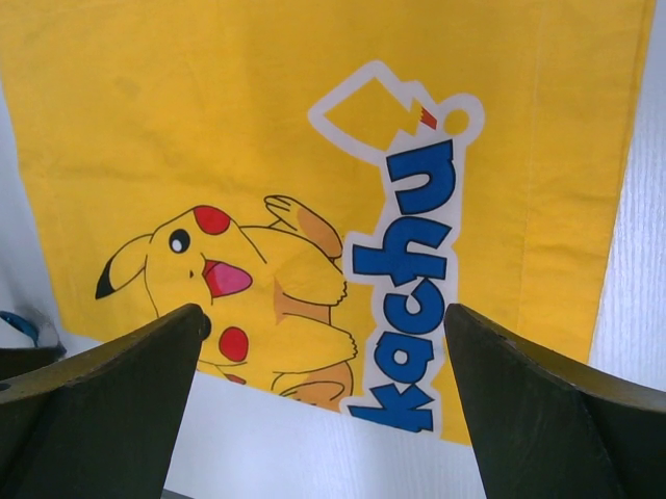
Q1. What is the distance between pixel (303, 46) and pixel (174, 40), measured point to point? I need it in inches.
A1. I get 4.5 inches.

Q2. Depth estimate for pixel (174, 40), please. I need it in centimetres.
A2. I'd say 31.9 centimetres.

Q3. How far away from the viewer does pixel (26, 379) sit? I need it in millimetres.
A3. It's 76 millimetres away.

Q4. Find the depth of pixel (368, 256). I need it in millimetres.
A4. It's 307 millimetres away.

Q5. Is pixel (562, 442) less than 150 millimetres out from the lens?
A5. Yes

